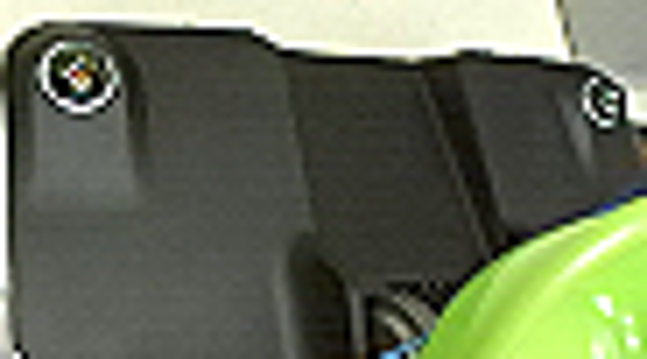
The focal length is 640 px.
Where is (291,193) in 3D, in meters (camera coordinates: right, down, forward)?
(-0.026, 0.011, 0.509)

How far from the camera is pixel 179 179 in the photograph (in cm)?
47.9

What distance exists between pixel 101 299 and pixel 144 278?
3.2cm

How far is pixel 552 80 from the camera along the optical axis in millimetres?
713

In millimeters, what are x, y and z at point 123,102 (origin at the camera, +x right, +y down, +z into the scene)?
(-153, -59, 482)

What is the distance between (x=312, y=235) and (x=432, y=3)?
1.901 ft

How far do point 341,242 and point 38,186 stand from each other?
0.248 m

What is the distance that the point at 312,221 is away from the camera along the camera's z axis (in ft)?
1.660

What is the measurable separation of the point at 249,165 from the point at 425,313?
0.182m

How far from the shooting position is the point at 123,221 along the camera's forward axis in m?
0.451

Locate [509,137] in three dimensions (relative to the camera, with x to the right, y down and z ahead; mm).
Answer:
(185, -42, 653)

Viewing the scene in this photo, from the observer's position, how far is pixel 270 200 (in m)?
0.500

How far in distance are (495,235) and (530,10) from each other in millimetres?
532

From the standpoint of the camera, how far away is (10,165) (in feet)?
1.421

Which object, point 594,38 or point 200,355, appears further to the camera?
point 594,38

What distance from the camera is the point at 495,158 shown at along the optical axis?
63.3cm

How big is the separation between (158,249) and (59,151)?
10.0 centimetres

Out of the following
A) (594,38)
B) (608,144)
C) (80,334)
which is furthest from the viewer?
(594,38)

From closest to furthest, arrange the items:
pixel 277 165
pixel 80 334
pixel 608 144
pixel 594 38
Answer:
pixel 80 334, pixel 277 165, pixel 608 144, pixel 594 38

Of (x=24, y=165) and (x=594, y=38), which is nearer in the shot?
(x=24, y=165)

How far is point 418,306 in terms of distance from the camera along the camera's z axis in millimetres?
422

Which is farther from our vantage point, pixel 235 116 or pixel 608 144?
pixel 608 144

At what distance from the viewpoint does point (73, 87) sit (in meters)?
0.463
